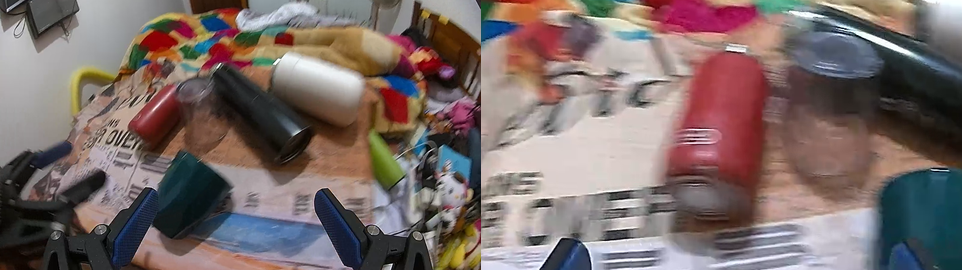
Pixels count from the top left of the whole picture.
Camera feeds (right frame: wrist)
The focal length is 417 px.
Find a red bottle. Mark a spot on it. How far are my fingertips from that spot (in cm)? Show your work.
Where the fingertips would meet: at (741, 239), depth ≈ 13.1 cm
Red bottle: at (720, 136), depth ≈ 23.5 cm
Ahead = object depth - fingertip depth = 23.5 - 13.1 = 10.4 cm
Right of the fingertips ≈ -1.2 cm
Down from the fingertips ≈ -3.2 cm
Distance = √(ahead² + right² + down²) = √(10.4² + (-1.2)² + (-3.2)²) = 10.9 cm
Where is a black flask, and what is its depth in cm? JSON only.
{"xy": [936, 101], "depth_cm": 26.8}
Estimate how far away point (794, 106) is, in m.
0.266
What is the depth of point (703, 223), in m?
0.261
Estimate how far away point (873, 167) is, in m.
0.286
